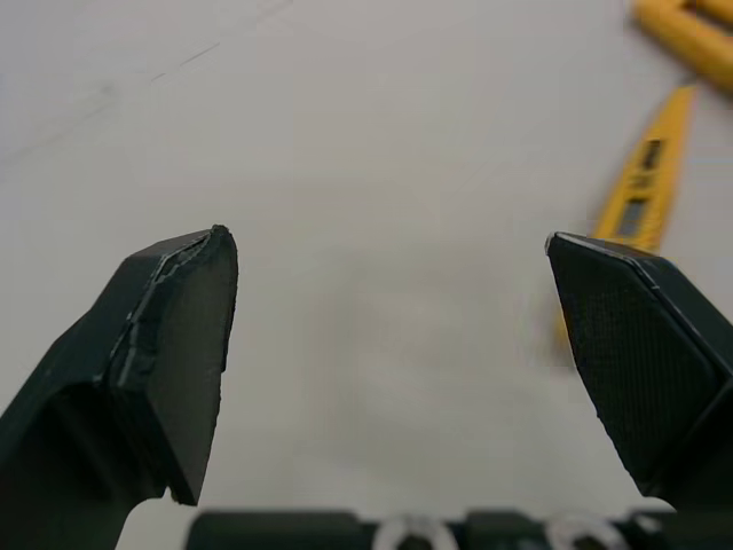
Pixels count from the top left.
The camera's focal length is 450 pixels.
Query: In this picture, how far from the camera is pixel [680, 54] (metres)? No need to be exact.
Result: Around 0.20 m
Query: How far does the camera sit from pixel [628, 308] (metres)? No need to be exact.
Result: Around 0.07 m
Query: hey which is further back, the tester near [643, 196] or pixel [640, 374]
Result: The tester near [643, 196]
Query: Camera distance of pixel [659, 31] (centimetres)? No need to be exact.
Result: Around 22 cm
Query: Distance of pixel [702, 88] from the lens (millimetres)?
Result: Around 187 mm
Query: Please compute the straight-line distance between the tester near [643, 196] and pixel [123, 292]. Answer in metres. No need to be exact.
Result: Around 0.17 m
